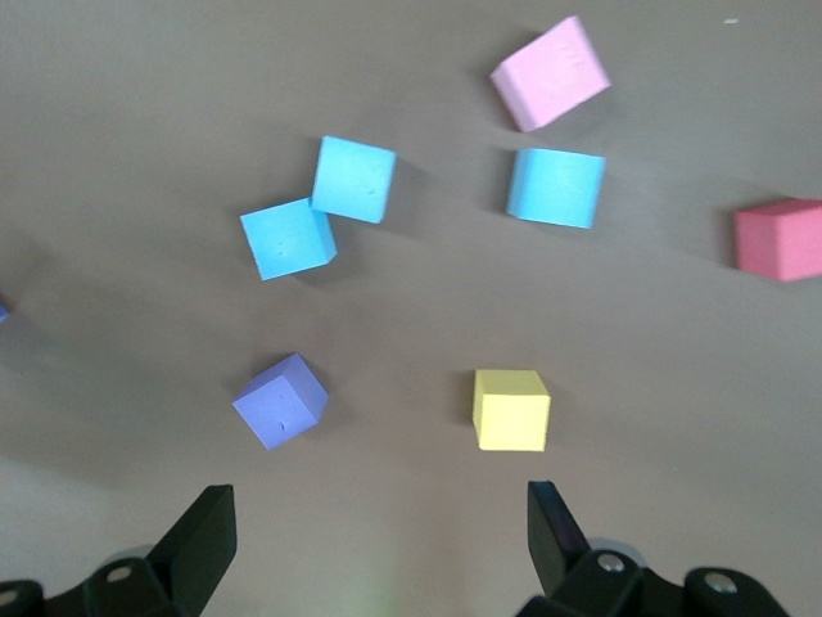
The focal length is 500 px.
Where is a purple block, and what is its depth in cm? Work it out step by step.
Position in the image: (555, 73)
Endpoints: (530, 43), (570, 108)
Size in pixels = √((570 − 530)² + (108 − 43)²) = 76 px
Real size ≈ 5.9 cm
Distance = focal length × real size ÷ size in pixels = 500 × 5.9 ÷ 76 = 38.8 cm
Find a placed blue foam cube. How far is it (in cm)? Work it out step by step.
Position in the image: (280, 404)
Endpoints: (249, 424), (317, 379)
Size in pixels = √((317 − 249)² + (424 − 379)²) = 82 px
Real size ≈ 8.1 cm
Distance = focal length × real size ÷ size in pixels = 500 × 8.1 ÷ 82 = 49.4 cm
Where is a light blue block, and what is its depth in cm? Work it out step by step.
Position in the image: (289, 237)
Endpoints: (281, 206), (298, 270)
Size in pixels = √((298 − 281)² + (270 − 206)²) = 66 px
Real size ≈ 5.7 cm
Distance = focal length × real size ÷ size in pixels = 500 × 5.7 ÷ 66 = 43.2 cm
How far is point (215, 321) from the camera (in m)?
0.512
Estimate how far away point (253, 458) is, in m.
0.556
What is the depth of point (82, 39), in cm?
44.0
